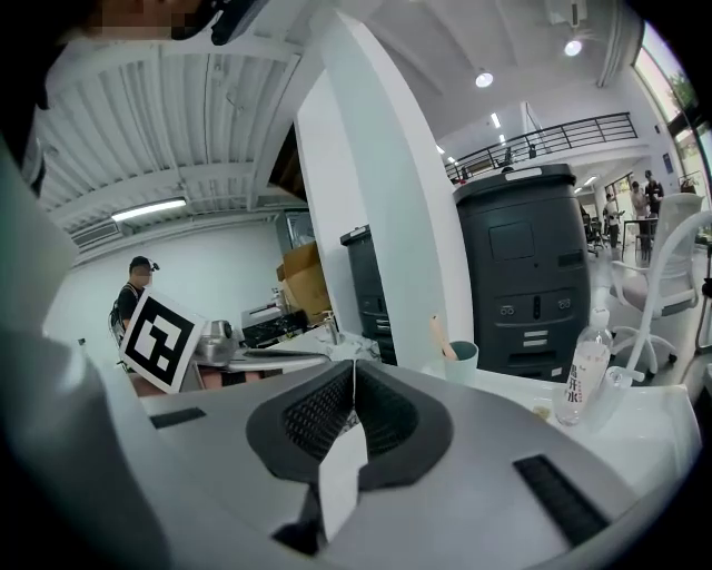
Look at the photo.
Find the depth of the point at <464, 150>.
Roughly 395.7 centimeters from the viewpoint.

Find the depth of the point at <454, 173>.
Roughly 437.7 centimeters from the viewpoint.

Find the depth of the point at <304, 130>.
Roughly 117.2 centimeters from the viewpoint.

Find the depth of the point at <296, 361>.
Roughly 14.5 centimeters from the viewpoint.

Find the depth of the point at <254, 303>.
Roughly 318.6 centimeters from the viewpoint.

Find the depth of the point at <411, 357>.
Roughly 52.9 centimeters from the viewpoint.

